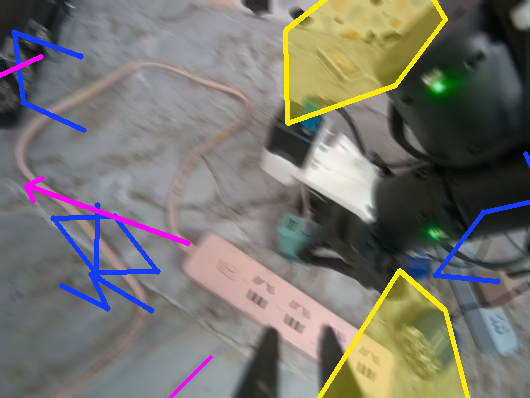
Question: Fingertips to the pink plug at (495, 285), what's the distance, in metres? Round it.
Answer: About 0.33 m from the pink plug at (495, 285).

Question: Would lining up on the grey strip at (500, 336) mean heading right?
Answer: Yep

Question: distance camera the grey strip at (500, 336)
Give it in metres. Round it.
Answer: 0.32 m or so.

